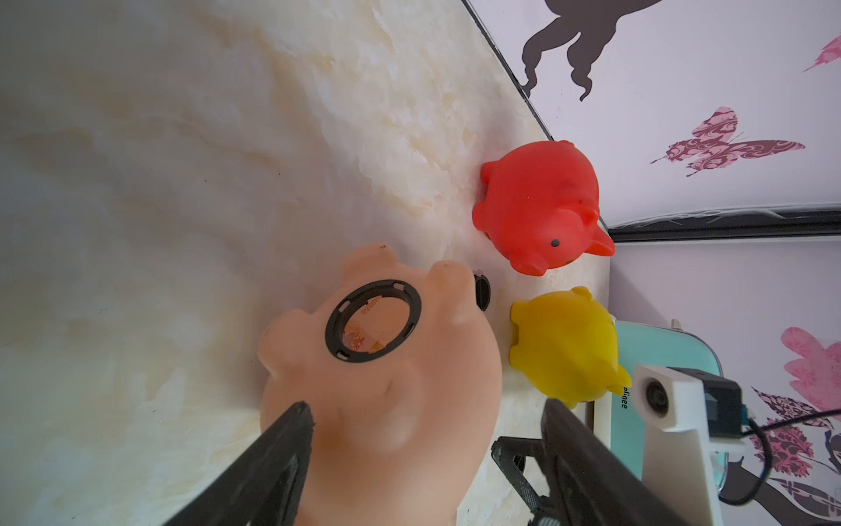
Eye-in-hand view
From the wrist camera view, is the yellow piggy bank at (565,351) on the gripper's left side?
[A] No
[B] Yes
[A]
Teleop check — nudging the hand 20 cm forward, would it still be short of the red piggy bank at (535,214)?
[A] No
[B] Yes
[A]
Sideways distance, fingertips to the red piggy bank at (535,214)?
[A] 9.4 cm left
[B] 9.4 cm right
[B]
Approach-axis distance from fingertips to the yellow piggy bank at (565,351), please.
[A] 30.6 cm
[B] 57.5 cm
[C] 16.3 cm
[C]
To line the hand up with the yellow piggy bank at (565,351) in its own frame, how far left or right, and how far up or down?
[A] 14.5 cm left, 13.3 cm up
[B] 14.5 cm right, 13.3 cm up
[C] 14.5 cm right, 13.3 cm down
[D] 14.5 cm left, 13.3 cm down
[C]
